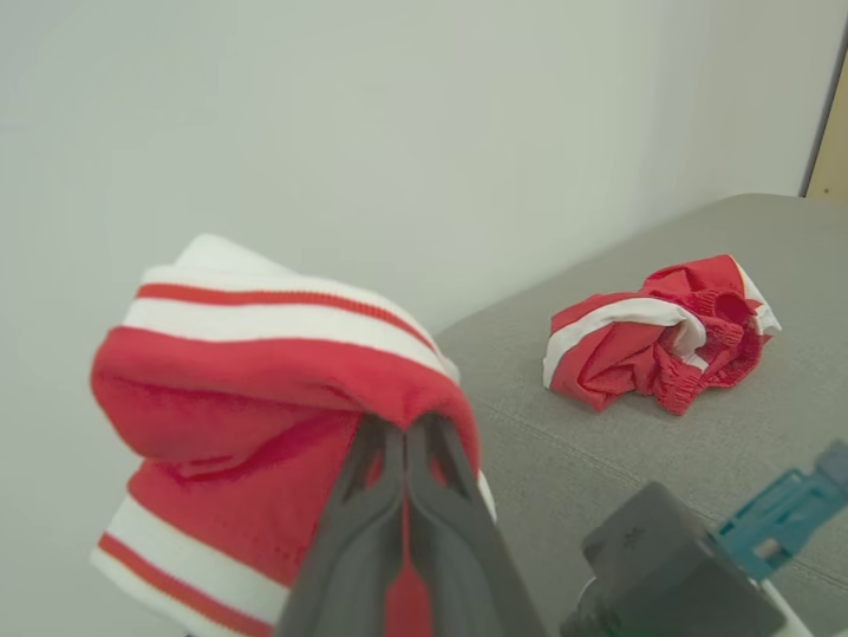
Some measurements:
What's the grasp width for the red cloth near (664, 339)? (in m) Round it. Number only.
0.11
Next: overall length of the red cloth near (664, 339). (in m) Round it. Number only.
0.21
